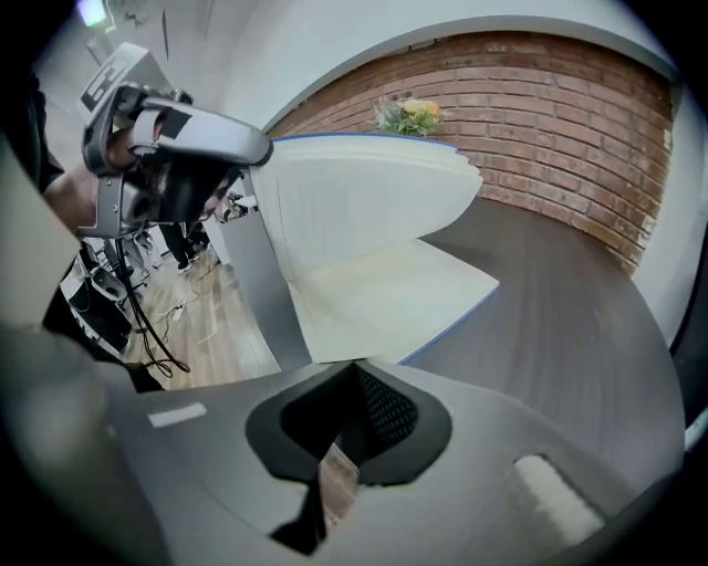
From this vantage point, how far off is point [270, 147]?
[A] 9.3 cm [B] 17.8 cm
A
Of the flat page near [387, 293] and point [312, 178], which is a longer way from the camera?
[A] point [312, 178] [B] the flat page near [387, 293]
B
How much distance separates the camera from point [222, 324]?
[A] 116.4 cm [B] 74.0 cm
A
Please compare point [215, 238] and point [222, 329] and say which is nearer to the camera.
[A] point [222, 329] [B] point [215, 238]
A
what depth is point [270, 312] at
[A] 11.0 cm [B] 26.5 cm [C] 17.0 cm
C
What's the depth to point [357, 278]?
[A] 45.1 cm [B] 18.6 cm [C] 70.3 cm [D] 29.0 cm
B
